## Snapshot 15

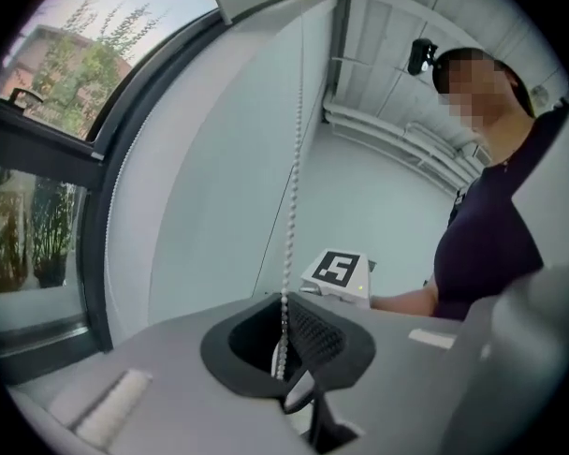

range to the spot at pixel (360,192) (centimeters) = 161.8
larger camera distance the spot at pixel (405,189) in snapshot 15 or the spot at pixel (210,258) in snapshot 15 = spot at pixel (405,189) in snapshot 15
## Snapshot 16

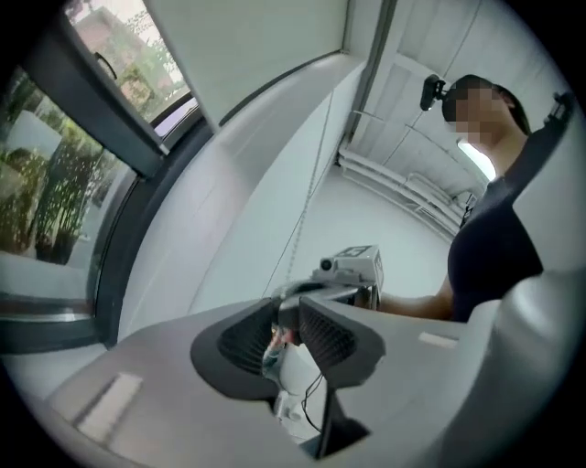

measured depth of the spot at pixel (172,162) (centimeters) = 26.5
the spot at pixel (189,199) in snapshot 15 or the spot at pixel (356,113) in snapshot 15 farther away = spot at pixel (356,113) in snapshot 15
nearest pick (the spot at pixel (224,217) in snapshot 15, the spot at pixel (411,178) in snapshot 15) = spot at pixel (224,217) in snapshot 15
